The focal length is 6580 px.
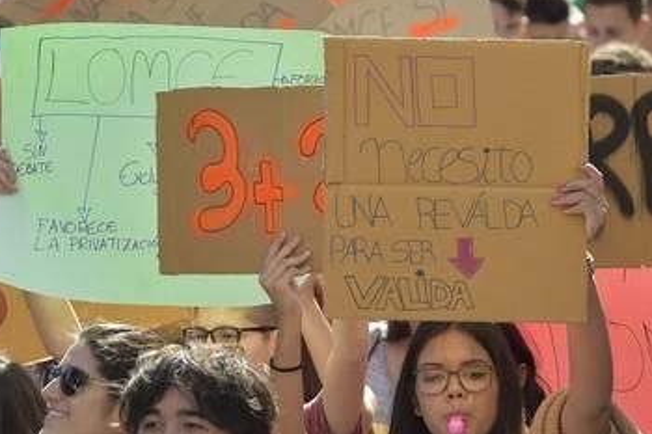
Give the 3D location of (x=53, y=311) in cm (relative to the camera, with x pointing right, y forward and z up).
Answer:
(-66, 1600, -23)

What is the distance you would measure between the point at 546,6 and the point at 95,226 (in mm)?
7428

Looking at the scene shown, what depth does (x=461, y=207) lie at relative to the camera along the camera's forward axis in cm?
1334

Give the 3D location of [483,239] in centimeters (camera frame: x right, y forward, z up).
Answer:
(32, 1326, -5)

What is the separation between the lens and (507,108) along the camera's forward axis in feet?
43.4

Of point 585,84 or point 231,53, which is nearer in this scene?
point 585,84

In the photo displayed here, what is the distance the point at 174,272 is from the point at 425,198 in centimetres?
118

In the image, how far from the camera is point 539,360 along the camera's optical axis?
14371 millimetres

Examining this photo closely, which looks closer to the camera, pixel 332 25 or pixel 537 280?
pixel 537 280

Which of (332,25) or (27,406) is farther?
(332,25)

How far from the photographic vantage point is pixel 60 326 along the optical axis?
1590cm

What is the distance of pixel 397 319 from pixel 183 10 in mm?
4300

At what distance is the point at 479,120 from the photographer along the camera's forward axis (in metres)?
13.3

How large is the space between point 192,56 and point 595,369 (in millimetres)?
3071

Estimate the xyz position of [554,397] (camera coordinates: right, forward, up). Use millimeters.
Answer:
(455, 13137, -361)

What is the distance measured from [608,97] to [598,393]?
44.6 inches

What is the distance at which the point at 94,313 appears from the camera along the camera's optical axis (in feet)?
54.6

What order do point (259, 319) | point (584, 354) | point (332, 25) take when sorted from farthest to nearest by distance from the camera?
1. point (332, 25)
2. point (259, 319)
3. point (584, 354)

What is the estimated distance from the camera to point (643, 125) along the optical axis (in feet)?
45.5

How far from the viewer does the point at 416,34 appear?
18621mm

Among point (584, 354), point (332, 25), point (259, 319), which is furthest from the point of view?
point (332, 25)

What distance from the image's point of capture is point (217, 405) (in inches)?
504

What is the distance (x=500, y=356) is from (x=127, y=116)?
2.60 m
